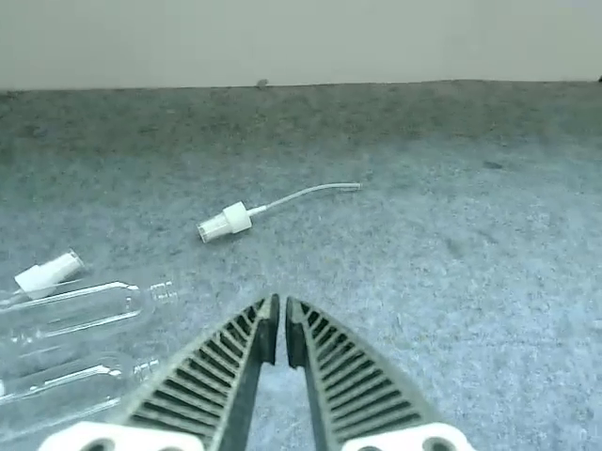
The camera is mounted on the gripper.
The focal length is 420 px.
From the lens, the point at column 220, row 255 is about 334 mm away.
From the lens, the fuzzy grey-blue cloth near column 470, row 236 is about 354 mm away.
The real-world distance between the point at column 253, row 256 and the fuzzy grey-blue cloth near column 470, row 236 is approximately 180 mm.
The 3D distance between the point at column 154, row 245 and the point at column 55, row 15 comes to 234 mm.
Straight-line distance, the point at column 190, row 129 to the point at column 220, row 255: 150 mm.
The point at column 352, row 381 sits 89 mm from the camera.
